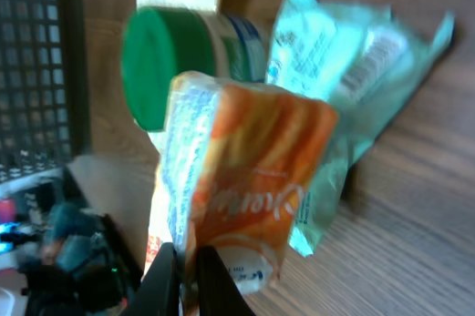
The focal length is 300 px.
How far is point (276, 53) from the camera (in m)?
0.153
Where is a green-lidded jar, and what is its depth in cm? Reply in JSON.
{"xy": [180, 39], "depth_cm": 13.3}
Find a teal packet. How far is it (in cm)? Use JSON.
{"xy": [350, 60], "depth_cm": 12.7}
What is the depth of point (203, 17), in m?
0.147
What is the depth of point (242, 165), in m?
0.085
